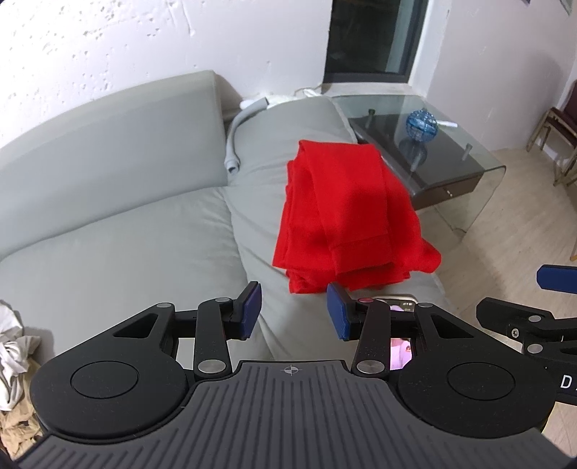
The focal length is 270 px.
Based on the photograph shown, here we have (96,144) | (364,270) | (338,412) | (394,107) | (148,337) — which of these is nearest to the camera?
(338,412)

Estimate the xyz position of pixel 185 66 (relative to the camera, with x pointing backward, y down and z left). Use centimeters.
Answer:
(-57.7, -41.8, 28.6)

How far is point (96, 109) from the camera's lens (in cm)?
46.8

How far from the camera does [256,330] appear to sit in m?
0.412

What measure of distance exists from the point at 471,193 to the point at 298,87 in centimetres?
73.0

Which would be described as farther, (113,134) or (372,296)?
(113,134)

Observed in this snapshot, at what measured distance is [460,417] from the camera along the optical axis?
0.038 meters

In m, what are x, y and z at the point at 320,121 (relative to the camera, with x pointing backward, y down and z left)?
(-0.597, -0.242, -0.063)

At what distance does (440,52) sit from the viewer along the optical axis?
802 millimetres

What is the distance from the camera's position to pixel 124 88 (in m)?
0.541

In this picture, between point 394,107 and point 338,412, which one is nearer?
point 338,412

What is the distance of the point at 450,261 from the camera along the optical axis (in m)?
0.943

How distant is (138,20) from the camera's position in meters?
0.422

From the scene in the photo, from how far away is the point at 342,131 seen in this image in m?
0.595

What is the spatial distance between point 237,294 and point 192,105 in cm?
43.6

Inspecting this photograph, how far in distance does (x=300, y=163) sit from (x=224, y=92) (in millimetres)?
399

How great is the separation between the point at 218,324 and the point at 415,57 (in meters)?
1.253

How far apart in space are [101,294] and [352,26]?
1.112 meters

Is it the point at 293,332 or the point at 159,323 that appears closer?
the point at 159,323

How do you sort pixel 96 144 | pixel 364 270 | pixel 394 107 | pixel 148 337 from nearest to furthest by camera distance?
1. pixel 148 337
2. pixel 364 270
3. pixel 96 144
4. pixel 394 107

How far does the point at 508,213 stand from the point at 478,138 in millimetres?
538

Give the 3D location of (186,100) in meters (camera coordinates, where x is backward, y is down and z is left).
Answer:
(-0.544, -0.289, 0.249)

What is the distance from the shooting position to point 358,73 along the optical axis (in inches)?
36.62
